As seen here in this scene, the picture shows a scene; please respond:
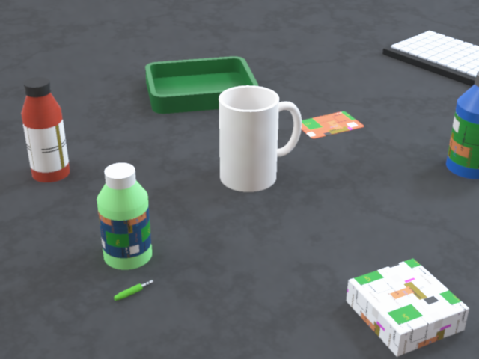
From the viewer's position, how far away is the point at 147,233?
752 mm

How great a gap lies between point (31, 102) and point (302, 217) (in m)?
0.347

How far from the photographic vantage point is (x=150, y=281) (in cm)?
73.1

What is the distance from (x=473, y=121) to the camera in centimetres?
87.3

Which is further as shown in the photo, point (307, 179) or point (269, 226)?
point (307, 179)

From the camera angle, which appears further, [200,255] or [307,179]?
[307,179]

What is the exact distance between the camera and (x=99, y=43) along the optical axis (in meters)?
1.302

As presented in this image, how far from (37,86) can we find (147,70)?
30.7cm

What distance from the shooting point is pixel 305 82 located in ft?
3.805

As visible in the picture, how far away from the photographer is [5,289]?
727 mm

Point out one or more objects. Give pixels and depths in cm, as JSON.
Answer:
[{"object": "bottle", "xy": [124, 219], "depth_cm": 72.2}]

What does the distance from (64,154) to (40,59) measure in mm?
402

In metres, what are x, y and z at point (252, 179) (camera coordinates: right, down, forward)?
(0.016, 0.000, 0.874)

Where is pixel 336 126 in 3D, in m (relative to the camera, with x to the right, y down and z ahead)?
(0.138, -0.075, 1.028)

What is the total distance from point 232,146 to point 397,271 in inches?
10.07

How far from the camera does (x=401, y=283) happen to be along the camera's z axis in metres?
0.694

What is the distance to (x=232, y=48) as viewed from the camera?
1.282 metres

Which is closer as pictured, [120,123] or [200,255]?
[200,255]
